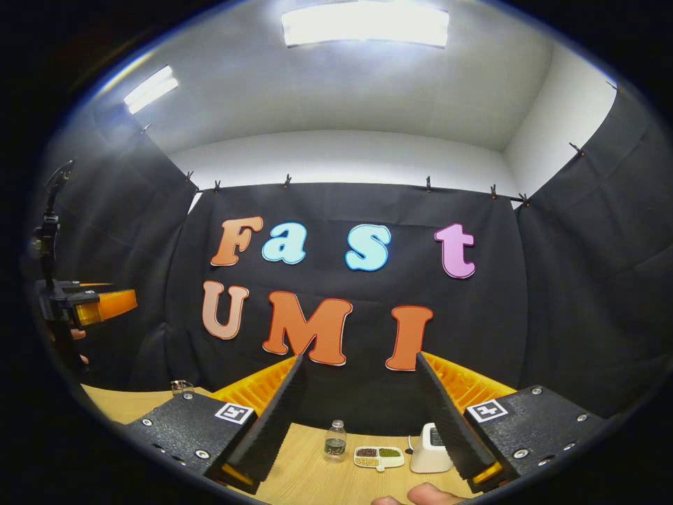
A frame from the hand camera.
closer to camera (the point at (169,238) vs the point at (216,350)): point at (216,350)
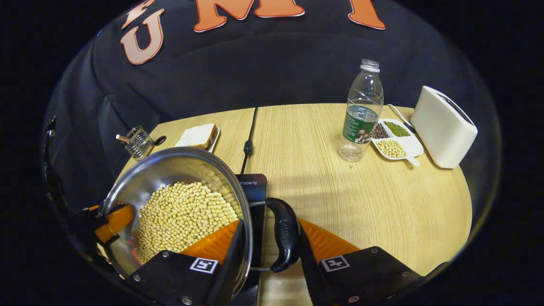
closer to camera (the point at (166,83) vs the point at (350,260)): point at (350,260)
